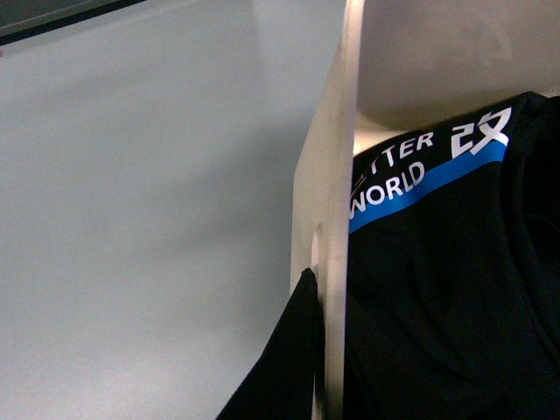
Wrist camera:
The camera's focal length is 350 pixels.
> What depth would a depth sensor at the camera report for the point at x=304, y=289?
3.3 in.
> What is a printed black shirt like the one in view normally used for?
Wearing as clothing
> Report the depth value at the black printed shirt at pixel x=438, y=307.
8.3 in.
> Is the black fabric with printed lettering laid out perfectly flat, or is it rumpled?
The black fabric is rumpled, with visible folds.
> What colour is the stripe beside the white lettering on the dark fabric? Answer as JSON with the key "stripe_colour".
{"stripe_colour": "blue"}
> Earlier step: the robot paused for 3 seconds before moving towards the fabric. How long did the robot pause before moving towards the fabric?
3 seconds
